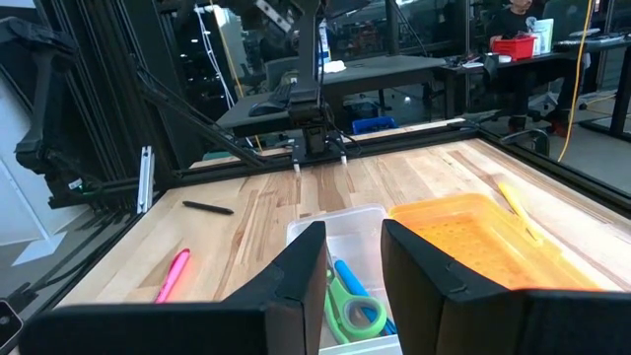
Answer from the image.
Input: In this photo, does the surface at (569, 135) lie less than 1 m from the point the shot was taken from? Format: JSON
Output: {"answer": false}
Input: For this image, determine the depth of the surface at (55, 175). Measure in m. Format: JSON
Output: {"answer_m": 0.72}
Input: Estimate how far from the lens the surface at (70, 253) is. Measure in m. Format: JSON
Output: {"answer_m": 2.31}
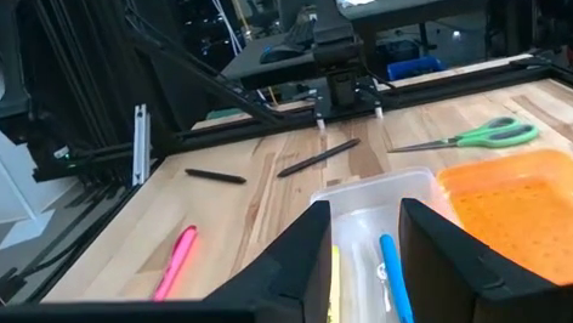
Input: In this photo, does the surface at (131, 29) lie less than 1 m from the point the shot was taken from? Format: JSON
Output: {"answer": true}
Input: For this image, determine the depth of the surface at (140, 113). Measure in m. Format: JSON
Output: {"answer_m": 0.74}
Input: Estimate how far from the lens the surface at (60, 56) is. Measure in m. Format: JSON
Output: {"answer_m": 2.68}
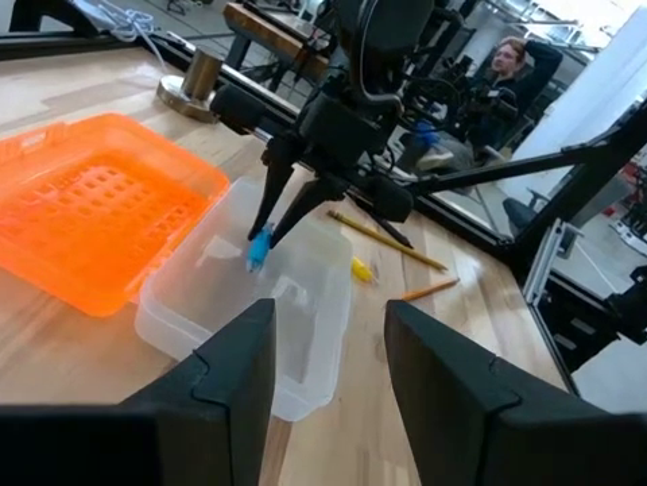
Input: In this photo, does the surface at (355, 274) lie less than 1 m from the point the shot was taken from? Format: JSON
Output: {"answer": true}
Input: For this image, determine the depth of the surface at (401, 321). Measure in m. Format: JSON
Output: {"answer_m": 0.09}
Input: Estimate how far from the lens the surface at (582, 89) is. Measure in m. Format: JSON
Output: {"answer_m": 3.82}
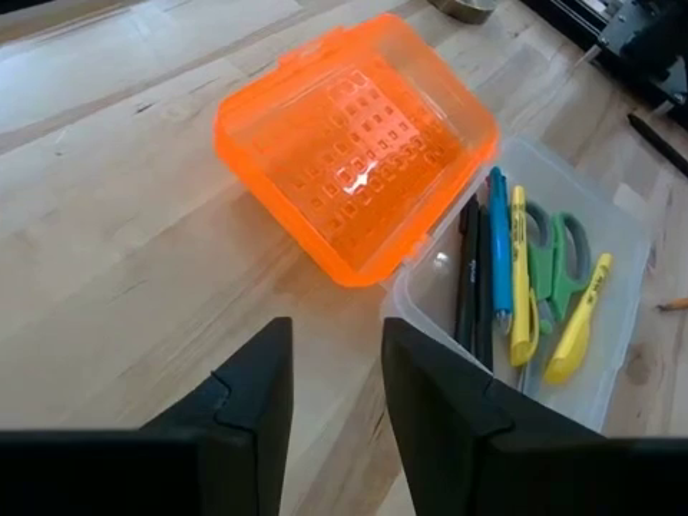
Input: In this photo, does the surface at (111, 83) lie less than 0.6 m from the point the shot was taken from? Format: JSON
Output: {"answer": true}
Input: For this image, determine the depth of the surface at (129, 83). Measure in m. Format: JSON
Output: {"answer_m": 0.30}
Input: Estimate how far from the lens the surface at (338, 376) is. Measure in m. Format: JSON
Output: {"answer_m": 0.25}
